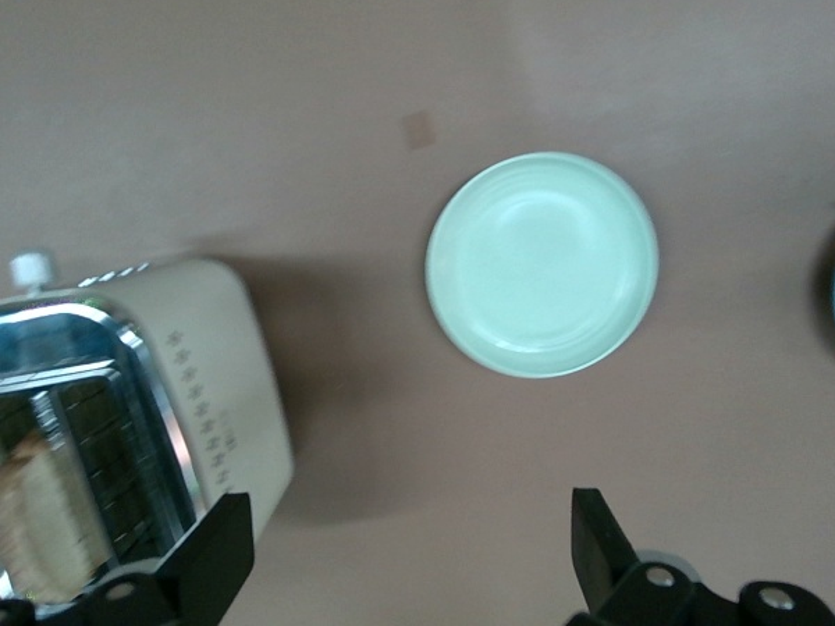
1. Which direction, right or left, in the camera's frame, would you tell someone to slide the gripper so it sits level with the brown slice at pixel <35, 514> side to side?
left
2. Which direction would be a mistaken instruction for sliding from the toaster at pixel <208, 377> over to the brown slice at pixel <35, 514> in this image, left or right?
right
